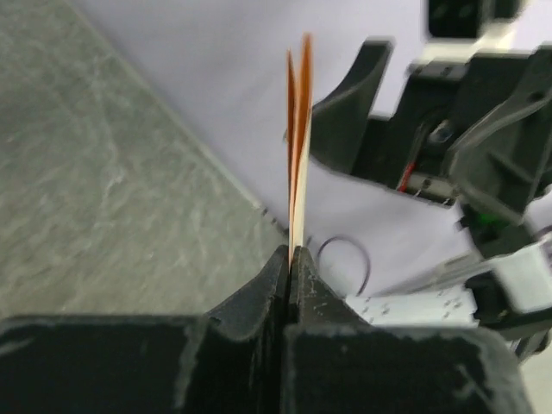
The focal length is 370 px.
The surface at x=442, y=285 appears at a camera distance of 806 mm.
Measured from the camera, the surface at x=334, y=303 is 88 mm away.
The distance from the camera to the surface at x=336, y=285 is 885 mm.
The surface at x=347, y=17 appears at a camera distance of 594 mm.
